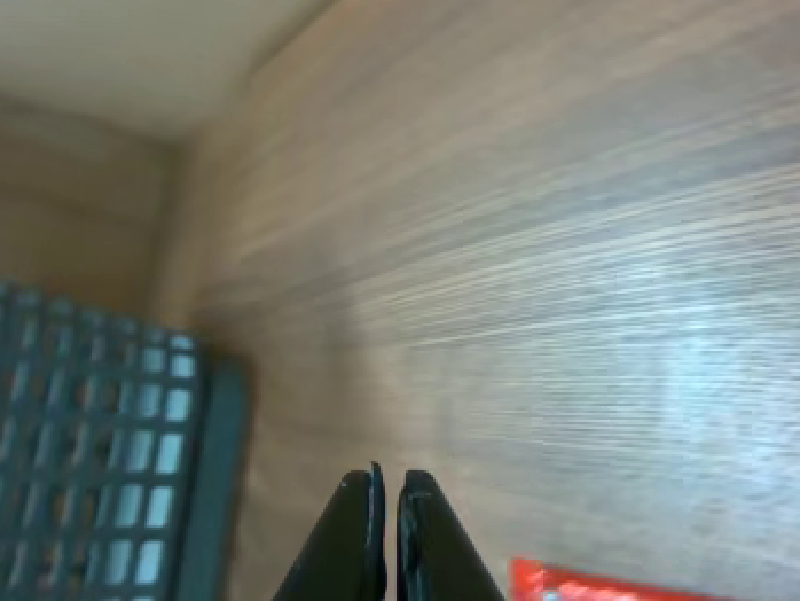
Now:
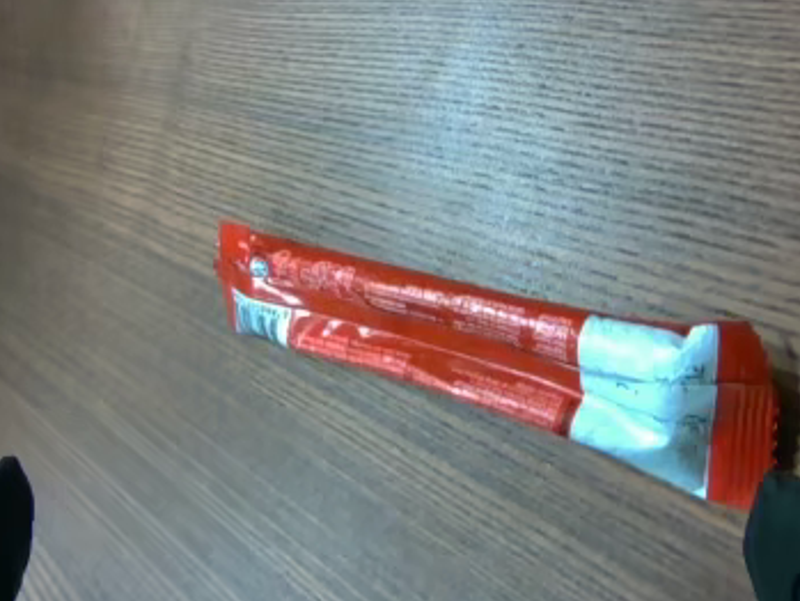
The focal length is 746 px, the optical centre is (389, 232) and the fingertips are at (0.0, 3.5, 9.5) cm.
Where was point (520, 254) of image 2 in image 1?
[766, 566]
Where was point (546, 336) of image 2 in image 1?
out of view
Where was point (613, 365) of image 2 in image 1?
out of view
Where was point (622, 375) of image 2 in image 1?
out of view
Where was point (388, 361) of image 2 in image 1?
out of view
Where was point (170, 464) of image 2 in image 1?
out of view
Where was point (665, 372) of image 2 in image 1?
out of view
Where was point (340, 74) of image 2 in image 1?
[578, 425]
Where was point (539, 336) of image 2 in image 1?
out of view
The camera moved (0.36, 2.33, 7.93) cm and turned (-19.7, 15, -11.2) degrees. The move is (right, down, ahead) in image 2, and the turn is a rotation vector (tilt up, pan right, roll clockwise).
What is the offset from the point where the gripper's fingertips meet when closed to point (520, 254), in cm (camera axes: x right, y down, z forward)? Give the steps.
Same point in image 1: (766, 566)
Lens distortion: too large to triangulate
Estimated depth ≈ 16.7 cm
Right of the camera = (x - centre x) * depth / focal length = (520 - 389) * 16.7 / 746 = 2.9 cm
Down from the camera = (y - centre y) * depth / focal length = (254 - 232) * 16.7 / 746 = 0.5 cm
Offset = (right, down, depth) - fingertips = (2.9, 0.5, 16.7) - (0.0, 3.5, 9.5) = (2.9, -3.0, 7.2) cm
Would the fingertips close on that exact spot? no
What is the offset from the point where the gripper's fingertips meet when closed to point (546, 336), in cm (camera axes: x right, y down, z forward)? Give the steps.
Same point in image 1: out of view, so can't triangulate
Estimated depth ≈ 14.2 cm
Right of the camera = (x - centre x) * depth / focal length = (546 - 389) * 14.2 / 746 = 3.0 cm
Down from the camera = (y - centre y) * depth / focal length = (336 - 232) * 14.2 / 746 = 2.0 cm
Offset = (right, down, depth) - fingertips = (3.0, 2.0, 14.2) - (0.0, 3.5, 9.5) = (3.0, -1.5, 4.7) cm
Would the fingertips close on that exact spot? no
